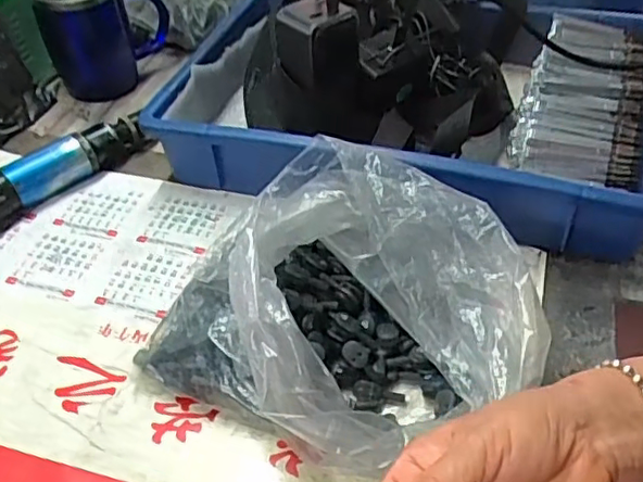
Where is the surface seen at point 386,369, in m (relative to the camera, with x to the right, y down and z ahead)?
(0.044, 0.088, 0.436)

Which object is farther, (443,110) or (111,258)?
(443,110)

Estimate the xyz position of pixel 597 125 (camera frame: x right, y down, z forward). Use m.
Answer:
(0.234, -0.098, 0.554)

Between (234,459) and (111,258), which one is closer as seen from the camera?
(234,459)

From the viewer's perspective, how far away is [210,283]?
437 mm

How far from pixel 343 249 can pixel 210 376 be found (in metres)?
0.124

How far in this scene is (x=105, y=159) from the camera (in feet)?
2.011

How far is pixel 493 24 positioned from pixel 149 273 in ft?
1.326

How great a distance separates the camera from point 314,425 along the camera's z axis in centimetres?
36.3

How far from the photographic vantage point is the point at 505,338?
0.404 meters

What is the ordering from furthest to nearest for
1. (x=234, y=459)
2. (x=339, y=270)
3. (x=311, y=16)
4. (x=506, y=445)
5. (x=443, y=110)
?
(x=443, y=110) > (x=311, y=16) > (x=339, y=270) > (x=234, y=459) > (x=506, y=445)

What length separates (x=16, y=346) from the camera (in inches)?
18.87

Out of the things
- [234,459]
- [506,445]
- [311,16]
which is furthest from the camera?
[311,16]

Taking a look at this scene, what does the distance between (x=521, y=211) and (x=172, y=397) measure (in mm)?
288

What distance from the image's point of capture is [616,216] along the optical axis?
46.5cm

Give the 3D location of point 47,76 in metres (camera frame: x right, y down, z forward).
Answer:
(-0.290, -0.173, 0.699)

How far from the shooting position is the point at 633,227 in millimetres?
473

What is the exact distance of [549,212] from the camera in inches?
18.91

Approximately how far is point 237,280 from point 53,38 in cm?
40.9

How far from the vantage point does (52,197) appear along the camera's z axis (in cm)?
58.7

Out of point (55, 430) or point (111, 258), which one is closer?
point (55, 430)

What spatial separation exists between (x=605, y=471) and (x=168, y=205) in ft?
1.360

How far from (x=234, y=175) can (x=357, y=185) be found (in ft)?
0.509
